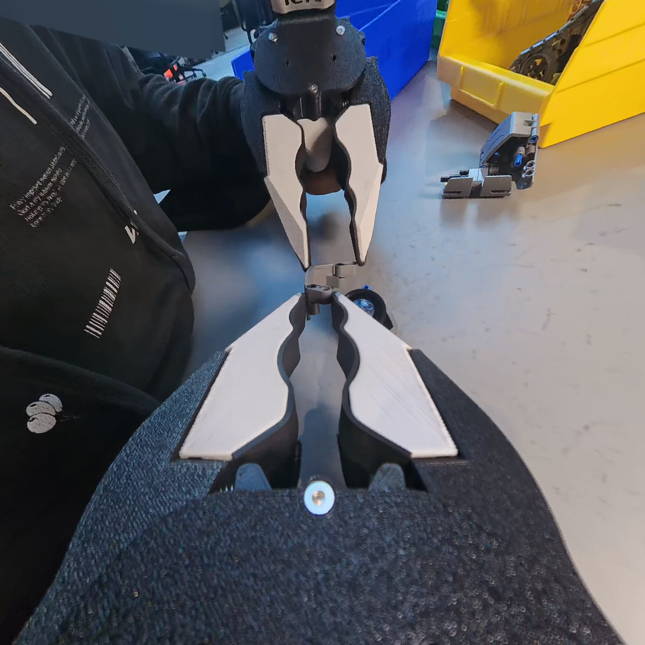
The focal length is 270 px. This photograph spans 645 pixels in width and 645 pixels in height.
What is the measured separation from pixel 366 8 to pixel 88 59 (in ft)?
1.59

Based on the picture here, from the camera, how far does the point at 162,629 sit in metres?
0.04

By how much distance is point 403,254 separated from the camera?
23.5 centimetres

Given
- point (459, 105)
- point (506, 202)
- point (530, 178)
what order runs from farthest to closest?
point (459, 105) > point (506, 202) > point (530, 178)

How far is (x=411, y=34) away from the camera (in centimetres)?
39.7

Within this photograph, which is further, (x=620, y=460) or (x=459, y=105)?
(x=459, y=105)

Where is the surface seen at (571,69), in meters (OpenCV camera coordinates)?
(0.194, -0.198, 0.212)

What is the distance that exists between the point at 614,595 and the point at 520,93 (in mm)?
356

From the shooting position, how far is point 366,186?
173 millimetres

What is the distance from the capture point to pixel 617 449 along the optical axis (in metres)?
0.13

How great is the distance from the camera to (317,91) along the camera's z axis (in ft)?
0.57

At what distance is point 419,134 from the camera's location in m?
0.35

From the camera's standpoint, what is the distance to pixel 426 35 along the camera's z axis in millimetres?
440

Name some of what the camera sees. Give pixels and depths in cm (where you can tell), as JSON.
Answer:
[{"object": "yellow bin", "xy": [558, 70]}, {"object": "blue bin", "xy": [394, 52], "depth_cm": 37.5}, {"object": "dark two-hole connector", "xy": [315, 289], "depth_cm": 14.6}]

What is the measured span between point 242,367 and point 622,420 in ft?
0.60

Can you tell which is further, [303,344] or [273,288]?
[273,288]

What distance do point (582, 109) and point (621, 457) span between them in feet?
0.96

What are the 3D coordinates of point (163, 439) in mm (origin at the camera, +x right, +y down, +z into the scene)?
(-39, 28, 66)
